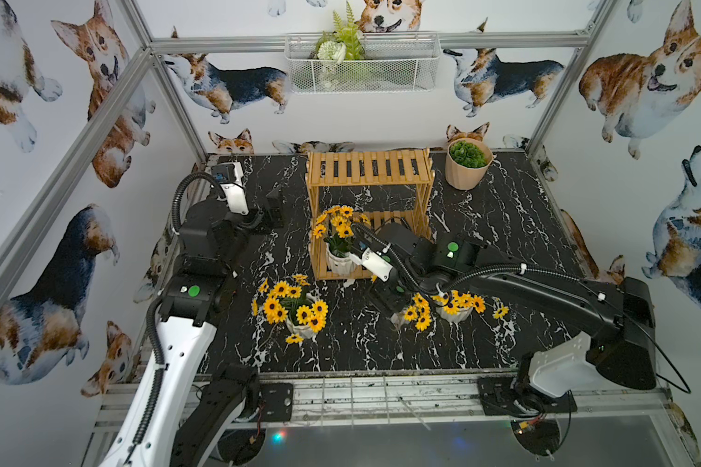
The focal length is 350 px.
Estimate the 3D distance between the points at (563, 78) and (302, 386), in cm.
111.3
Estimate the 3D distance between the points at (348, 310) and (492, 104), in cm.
79.1
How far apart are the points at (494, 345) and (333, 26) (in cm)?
85.3
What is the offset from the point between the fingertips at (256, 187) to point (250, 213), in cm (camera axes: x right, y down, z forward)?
1.6, 4.4, -9.5
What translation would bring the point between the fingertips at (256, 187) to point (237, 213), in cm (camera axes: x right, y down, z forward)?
-0.5, 4.2, -9.8
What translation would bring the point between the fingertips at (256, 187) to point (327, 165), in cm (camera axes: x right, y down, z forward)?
13.1, -5.3, 12.8
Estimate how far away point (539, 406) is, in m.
0.646
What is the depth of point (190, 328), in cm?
45.4
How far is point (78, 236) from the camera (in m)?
0.690
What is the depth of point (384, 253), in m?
0.565
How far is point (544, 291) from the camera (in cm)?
45.9
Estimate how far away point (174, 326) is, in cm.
45.6
